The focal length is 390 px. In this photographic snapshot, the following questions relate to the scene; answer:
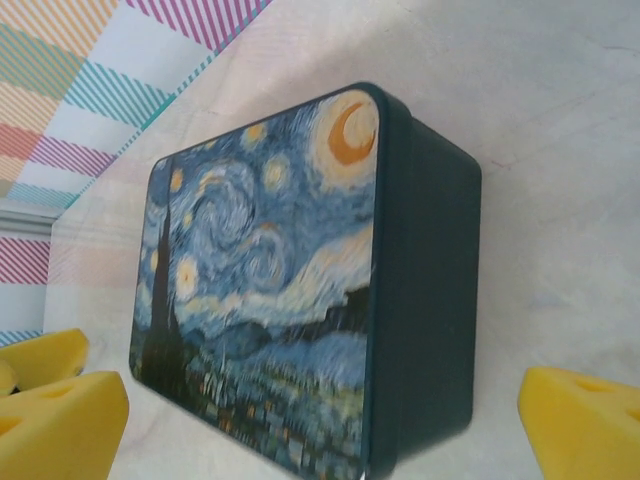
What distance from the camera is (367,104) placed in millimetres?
122

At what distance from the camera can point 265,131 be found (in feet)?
0.518

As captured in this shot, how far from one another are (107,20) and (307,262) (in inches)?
13.30

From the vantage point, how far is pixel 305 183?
0.138 metres

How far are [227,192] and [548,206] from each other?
5.18 inches

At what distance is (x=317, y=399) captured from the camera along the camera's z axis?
12.3 centimetres

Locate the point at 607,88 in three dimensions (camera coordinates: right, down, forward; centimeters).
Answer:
(10.7, -5.6, 14.3)

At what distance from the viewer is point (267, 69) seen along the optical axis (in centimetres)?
29.9

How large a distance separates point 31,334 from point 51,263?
0.150 m

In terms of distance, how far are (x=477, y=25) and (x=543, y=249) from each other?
0.110 m

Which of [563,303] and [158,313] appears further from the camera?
[158,313]

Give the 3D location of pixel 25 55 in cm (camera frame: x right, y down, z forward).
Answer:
(-27.5, -17.6, 37.0)

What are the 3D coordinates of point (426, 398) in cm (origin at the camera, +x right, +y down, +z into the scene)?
(3.8, 5.4, 13.4)

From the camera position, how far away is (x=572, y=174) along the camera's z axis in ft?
0.484

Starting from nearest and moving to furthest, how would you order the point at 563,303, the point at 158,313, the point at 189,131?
1. the point at 563,303
2. the point at 158,313
3. the point at 189,131

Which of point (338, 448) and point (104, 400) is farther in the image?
point (338, 448)

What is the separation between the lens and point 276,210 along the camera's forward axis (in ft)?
0.485

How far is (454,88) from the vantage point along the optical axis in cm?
18.7

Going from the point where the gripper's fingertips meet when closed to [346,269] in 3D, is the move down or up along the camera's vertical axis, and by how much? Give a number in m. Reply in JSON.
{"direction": "up", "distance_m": 0.026}

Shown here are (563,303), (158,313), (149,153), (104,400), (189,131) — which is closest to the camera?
(104,400)

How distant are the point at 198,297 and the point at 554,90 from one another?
174mm

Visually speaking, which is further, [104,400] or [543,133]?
[543,133]

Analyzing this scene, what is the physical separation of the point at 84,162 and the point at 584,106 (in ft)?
1.985

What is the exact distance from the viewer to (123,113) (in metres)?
0.462

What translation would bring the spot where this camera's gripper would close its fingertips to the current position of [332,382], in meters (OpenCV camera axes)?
(0.004, 0.008, 0.027)

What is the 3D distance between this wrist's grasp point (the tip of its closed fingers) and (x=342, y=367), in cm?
2.6

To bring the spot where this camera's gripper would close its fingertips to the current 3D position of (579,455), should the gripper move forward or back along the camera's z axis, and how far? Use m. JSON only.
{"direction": "back", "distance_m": 0.019}
